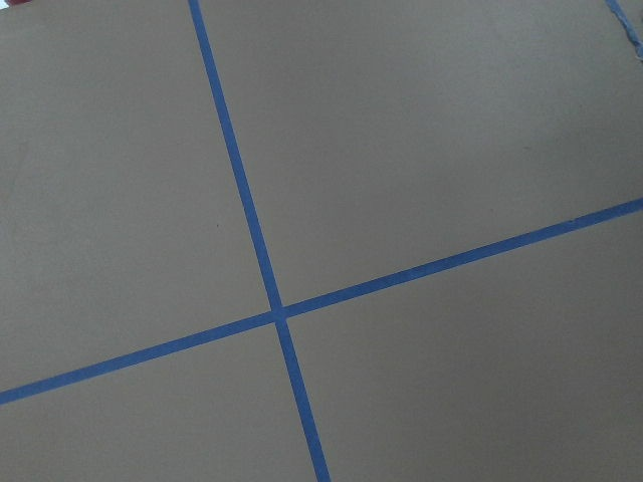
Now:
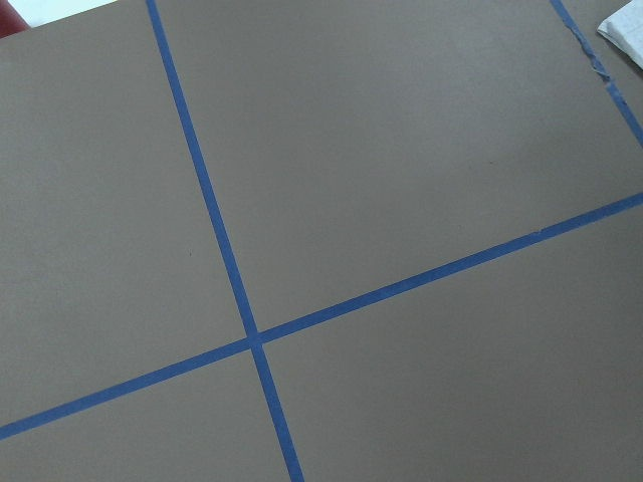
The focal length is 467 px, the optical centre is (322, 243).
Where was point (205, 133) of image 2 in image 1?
[236, 104]
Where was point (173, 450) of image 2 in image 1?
[194, 418]
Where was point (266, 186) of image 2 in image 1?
[296, 160]
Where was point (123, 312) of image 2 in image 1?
[148, 280]
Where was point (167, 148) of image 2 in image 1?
[197, 117]
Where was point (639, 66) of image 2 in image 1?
out of view
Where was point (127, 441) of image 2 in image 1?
[148, 406]
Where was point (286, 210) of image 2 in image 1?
[316, 186]
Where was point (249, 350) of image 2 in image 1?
[273, 324]
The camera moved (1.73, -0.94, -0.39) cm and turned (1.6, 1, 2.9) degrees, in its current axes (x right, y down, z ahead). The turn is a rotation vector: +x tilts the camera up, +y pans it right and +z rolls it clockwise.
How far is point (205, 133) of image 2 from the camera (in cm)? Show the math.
Match in image 1: (236, 104)
Lens distortion: small
Without the rotation = (236, 104) rotated by (-1.6, -1, -2.9) degrees = (222, 122)
Shift in x = 222 - 205 = 17 px
Pixels from centre = 222 - 322 = -100 px
Depth = (focal length * move right - pixels from centre * move ahead) / shift = (467 * 1.73 - (-100) * (-0.39)) / 17 = (807.91 - 39) / 17 = 768.91 / 17 = 45.2 cm
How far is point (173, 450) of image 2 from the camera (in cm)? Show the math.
Match in image 1: (194, 418)
Lens distortion: small
Without the rotation = (194, 418) rotated by (-1.6, -1, -2.9) degrees = (193, 441)
Shift in x = 193 - 173 = 20 px
Pixels from centre = 193 - 322 = -129 px
Depth = (focal length * move right - pixels from centre * move ahead) / shift = (467 * 1.73 - (-129) * (-0.39)) / 20 = (807.91 - 50.31) / 20 = 757.6 / 20 = 37.9 cm
